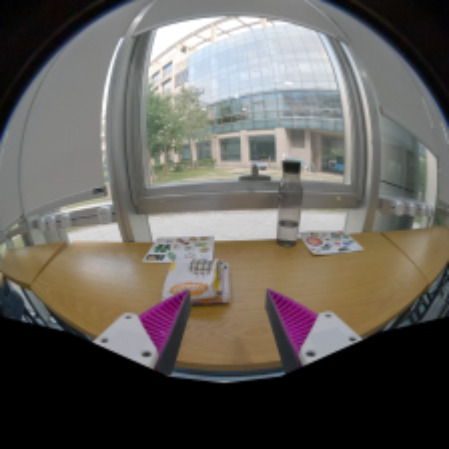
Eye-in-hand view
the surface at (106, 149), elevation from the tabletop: 35.5 centimetres
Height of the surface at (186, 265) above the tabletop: 4.1 centimetres
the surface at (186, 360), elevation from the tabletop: 0.0 centimetres
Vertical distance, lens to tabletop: 27.9 centimetres
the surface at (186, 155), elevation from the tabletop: 28.0 centimetres
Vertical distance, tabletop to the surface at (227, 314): 0.0 centimetres
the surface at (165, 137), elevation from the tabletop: 35.8 centimetres
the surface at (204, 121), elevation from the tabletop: 39.7 centimetres
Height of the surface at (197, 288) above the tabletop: 4.4 centimetres
